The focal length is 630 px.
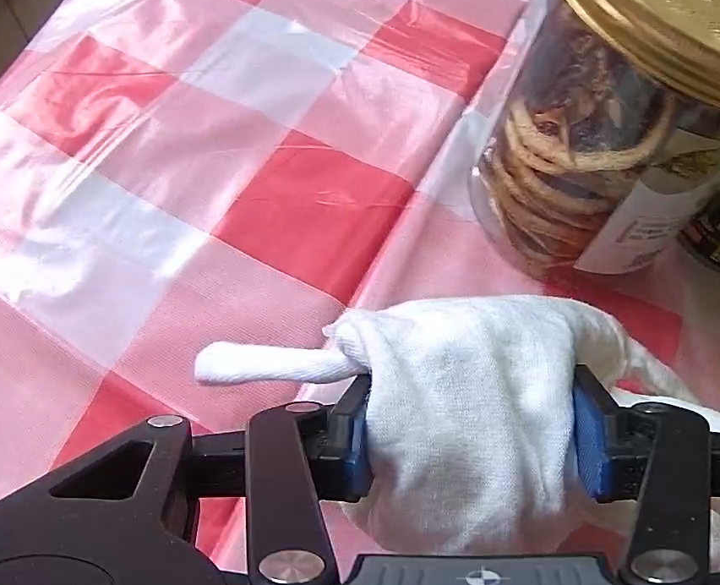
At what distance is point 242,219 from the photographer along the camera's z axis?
0.672 feet

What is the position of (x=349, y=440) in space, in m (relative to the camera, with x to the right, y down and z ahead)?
(-0.002, 0.025, 0.104)

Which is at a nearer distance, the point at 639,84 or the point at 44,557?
the point at 44,557

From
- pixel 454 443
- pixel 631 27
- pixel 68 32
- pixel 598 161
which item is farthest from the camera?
pixel 68 32

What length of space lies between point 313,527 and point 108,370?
0.120m

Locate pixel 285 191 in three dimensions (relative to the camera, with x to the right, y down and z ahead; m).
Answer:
(-0.026, -0.034, 0.213)

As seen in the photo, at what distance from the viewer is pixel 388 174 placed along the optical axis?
0.223m

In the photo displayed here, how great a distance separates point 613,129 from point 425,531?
11.4 centimetres

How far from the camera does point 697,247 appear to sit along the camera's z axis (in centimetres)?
22.9

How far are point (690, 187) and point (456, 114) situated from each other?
108 millimetres

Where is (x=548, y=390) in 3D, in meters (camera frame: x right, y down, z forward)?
(0.039, 0.021, 0.128)

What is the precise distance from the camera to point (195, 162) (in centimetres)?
21.4

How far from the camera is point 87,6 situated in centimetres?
26.0

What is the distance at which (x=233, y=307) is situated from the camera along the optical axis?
7.43 inches

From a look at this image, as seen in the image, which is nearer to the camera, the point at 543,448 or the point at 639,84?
the point at 543,448

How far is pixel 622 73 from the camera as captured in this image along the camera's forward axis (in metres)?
0.143

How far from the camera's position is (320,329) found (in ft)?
0.622

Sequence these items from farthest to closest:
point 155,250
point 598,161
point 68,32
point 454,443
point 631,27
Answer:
point 68,32
point 155,250
point 598,161
point 631,27
point 454,443

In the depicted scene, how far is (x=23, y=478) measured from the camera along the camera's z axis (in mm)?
152

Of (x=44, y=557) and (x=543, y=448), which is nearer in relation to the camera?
(x=44, y=557)

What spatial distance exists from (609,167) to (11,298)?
0.185 metres

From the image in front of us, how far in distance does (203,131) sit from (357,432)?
0.493 ft

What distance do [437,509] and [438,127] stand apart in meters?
0.166
